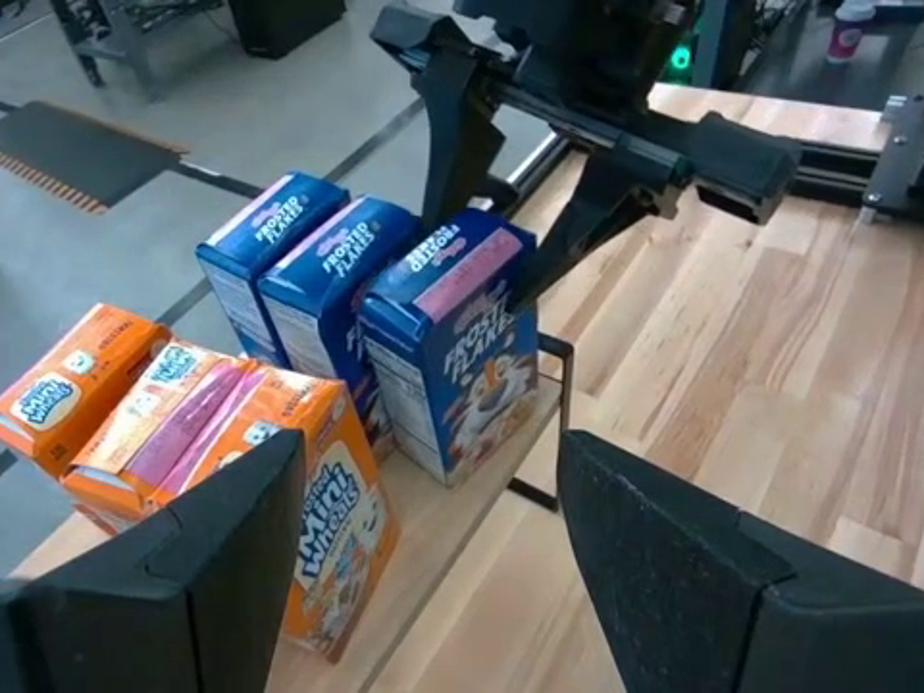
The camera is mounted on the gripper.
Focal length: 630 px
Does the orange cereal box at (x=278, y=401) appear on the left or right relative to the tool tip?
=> left
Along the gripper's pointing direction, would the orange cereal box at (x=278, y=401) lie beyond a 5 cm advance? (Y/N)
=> Y.
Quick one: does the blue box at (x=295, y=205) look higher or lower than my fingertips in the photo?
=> Higher.
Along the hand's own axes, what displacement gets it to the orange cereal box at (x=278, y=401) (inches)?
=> left 1.9; down 1.5; forward 4.2
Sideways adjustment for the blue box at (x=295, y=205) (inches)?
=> left 2.1
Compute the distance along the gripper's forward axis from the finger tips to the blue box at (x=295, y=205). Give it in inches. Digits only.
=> 8.4
